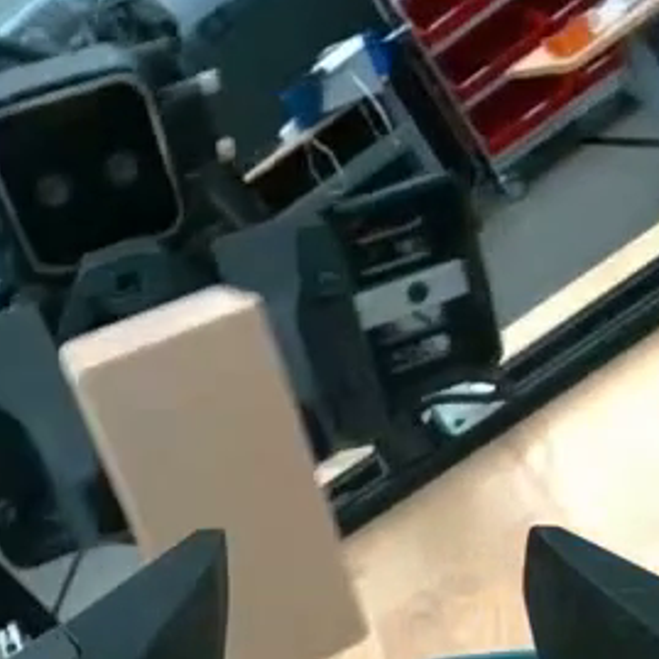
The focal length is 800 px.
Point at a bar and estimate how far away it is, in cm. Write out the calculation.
Pixel: (216, 488)
Edge pixels: (136, 529), (311, 459)
Size in the image = √((311 - 136)² + (529 - 459)²) = 188 px
Actual size ≈ 2.9 cm
Distance from the camera = focal length × actual size / size in the image = 800 × 2.9 / 188 = 12.3 cm
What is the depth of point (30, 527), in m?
0.19
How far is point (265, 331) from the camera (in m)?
0.12
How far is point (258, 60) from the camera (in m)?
3.56
